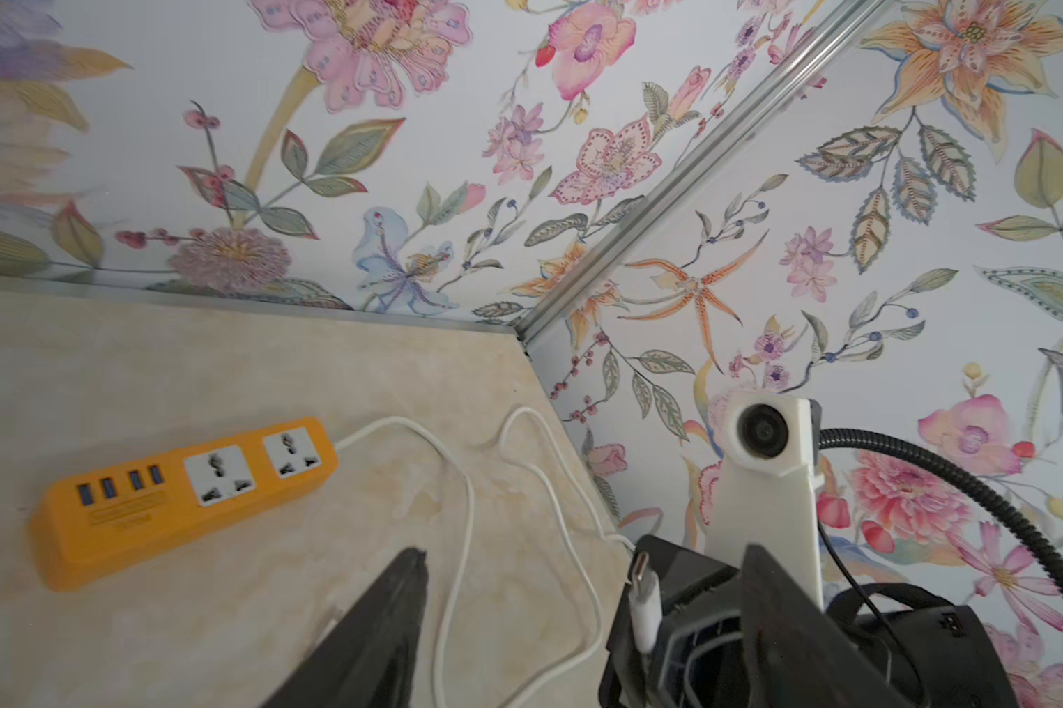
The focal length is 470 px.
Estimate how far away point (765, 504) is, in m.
0.19
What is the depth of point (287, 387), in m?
0.42
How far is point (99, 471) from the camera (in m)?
0.27
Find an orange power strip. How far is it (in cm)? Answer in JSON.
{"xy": [191, 496], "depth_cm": 29.8}
